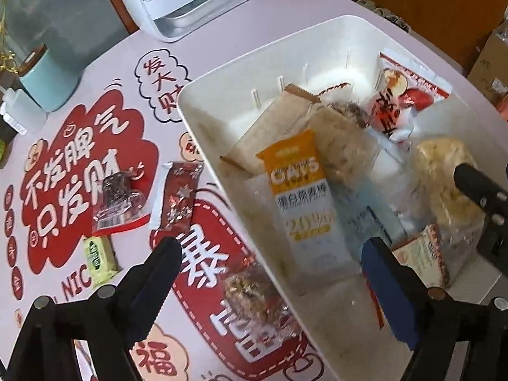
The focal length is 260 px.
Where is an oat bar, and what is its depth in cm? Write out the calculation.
Pixel: (304, 198)
Edges: (284, 139), (327, 282)
Size in pixels = sqrt((327 - 284)^2 + (282 - 139)^2) = 149 px
True size: about 12.5 cm
Distance = focal length * true size / size in pixels = 260 * 12.5 / 149 = 21.8 cm
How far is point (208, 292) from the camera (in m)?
0.240
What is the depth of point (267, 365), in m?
0.201
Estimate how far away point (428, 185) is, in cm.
19.5
